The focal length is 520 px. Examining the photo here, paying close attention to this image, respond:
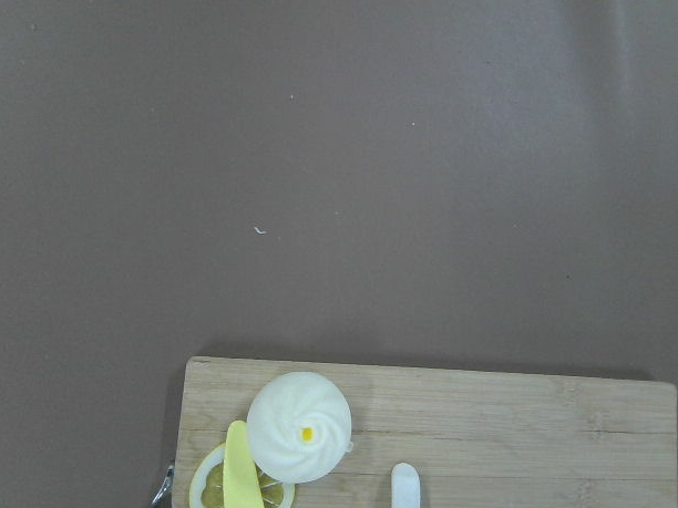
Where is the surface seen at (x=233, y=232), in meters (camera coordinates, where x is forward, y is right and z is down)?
(0.331, -0.068, -0.013)

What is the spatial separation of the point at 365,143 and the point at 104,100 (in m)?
0.17

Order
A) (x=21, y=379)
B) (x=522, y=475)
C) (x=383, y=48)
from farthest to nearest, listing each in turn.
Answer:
(x=383, y=48), (x=522, y=475), (x=21, y=379)

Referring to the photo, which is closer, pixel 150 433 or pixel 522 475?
pixel 150 433

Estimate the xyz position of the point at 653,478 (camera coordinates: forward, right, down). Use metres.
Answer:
(0.342, 0.212, 0.152)

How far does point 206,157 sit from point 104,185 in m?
0.06

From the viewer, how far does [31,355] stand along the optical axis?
301 mm

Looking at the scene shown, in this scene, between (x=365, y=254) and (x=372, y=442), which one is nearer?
(x=372, y=442)

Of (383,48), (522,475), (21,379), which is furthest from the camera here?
(383,48)

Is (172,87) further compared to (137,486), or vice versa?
(172,87)

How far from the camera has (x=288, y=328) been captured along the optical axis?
12.97 inches

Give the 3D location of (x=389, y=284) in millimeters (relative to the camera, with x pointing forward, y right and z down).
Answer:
(345, 34, 21)

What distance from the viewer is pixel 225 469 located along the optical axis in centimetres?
29.0

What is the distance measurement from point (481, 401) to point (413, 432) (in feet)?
0.16

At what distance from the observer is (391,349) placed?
340 millimetres

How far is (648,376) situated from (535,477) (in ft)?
0.39

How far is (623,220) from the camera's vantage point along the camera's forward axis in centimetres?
38.3

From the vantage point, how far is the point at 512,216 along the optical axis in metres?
0.37

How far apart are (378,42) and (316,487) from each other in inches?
11.75

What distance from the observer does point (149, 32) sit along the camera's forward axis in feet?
1.11

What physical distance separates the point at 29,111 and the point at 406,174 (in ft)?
0.80

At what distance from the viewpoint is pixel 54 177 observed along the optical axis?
0.32 m

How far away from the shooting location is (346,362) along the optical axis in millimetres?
333
